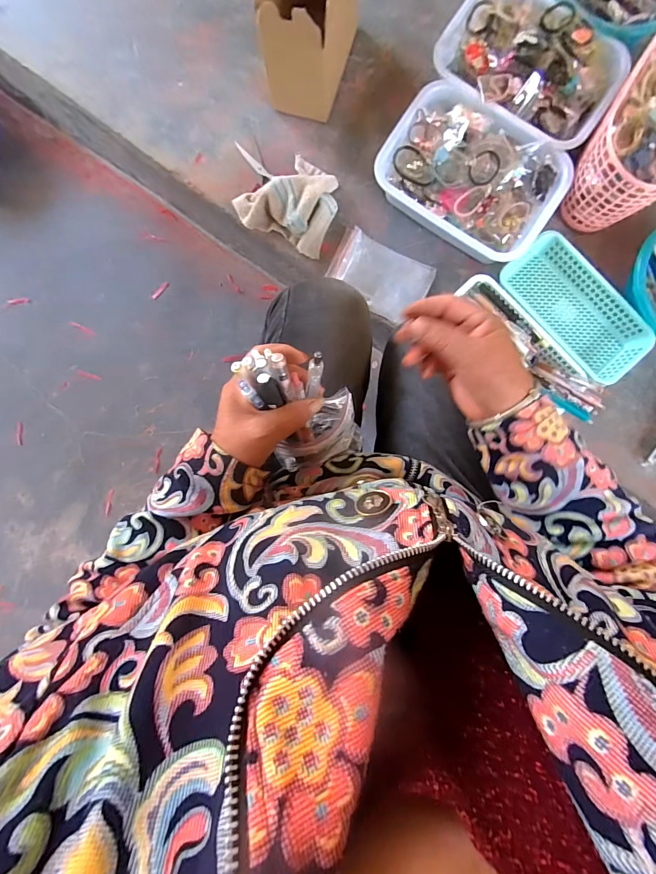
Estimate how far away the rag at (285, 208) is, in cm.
65.9
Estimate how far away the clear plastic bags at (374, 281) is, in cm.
66.8
